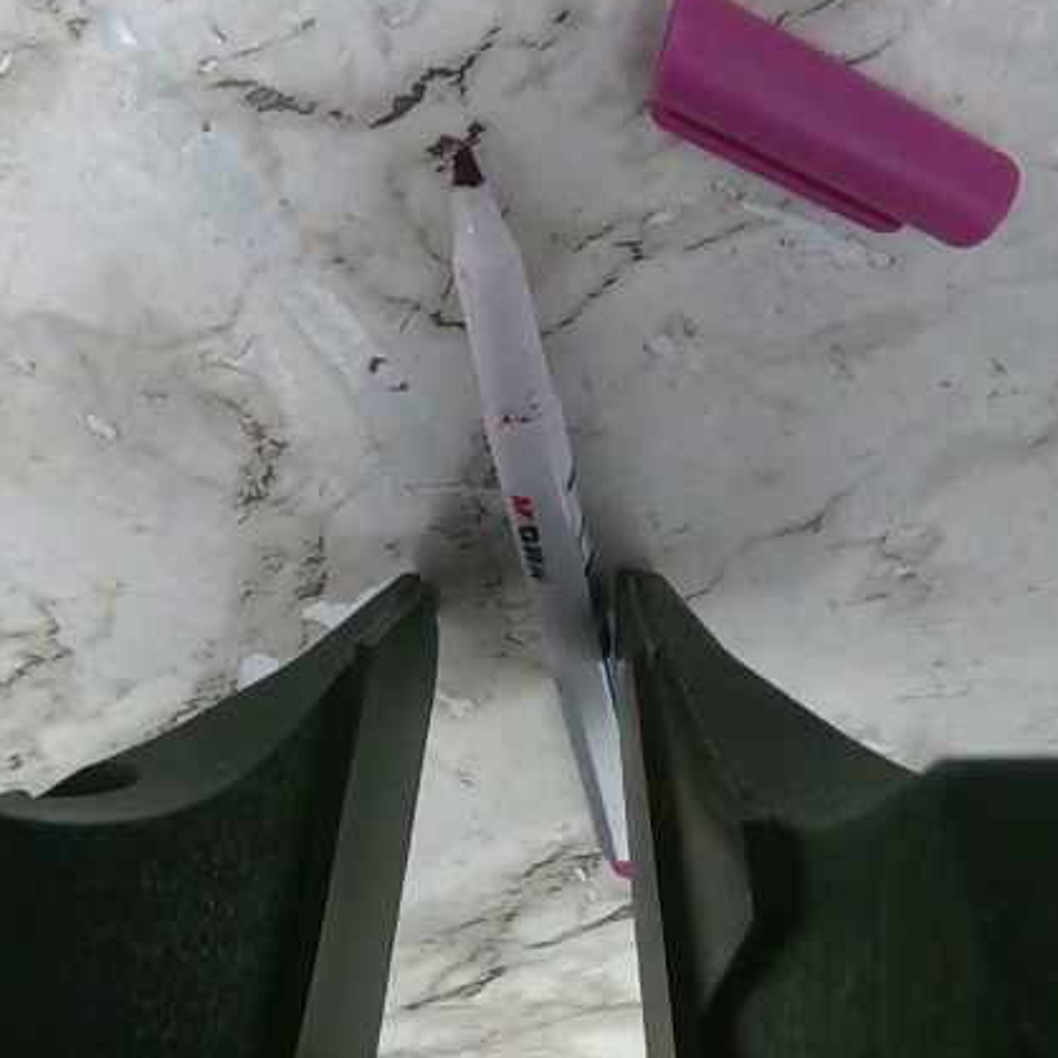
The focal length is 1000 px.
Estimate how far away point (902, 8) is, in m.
0.102
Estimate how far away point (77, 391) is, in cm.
13.0
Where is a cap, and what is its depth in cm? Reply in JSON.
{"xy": [745, 89], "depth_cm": 9.8}
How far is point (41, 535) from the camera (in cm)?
14.4
